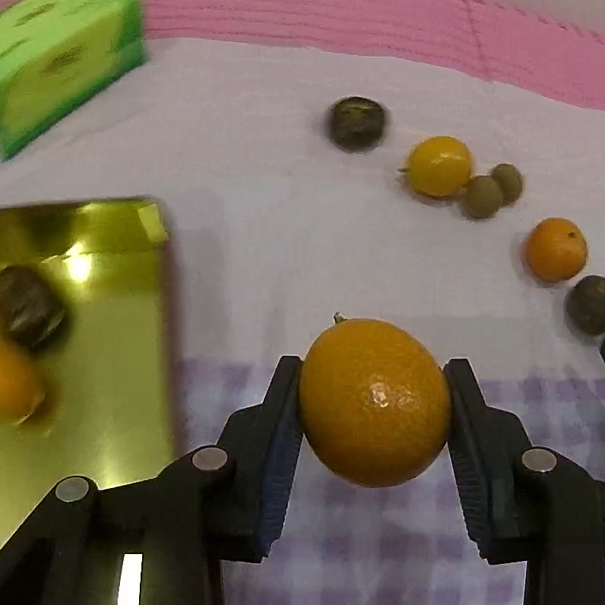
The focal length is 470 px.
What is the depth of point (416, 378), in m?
0.10
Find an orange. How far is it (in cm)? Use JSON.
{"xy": [372, 391], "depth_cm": 9.3}
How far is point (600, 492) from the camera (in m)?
0.07
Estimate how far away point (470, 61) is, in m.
0.38
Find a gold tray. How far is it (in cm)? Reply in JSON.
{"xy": [102, 425], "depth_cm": 18.1}
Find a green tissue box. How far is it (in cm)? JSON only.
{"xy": [55, 48], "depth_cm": 22.4}
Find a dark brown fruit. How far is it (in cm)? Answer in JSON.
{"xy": [600, 305], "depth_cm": 24.2}
